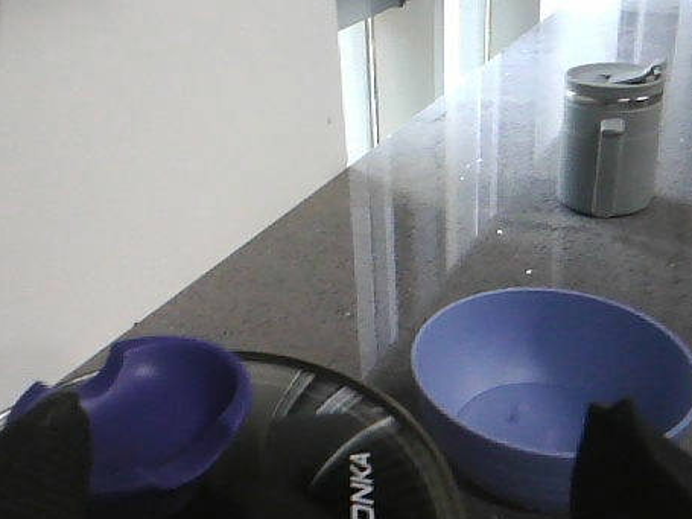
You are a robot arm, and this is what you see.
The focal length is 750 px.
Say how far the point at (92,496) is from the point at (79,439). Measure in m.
0.070
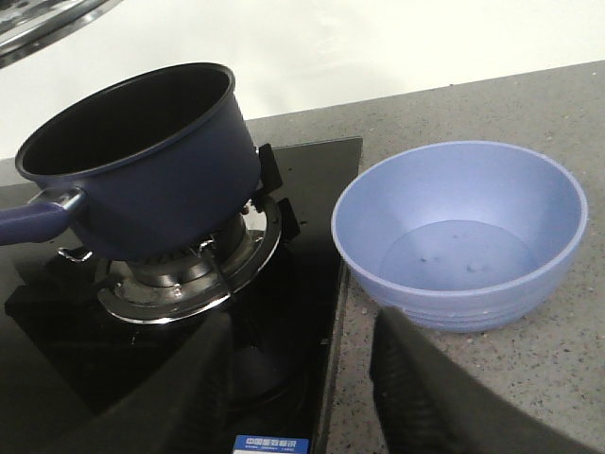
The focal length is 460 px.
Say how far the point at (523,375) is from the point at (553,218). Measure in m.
0.099
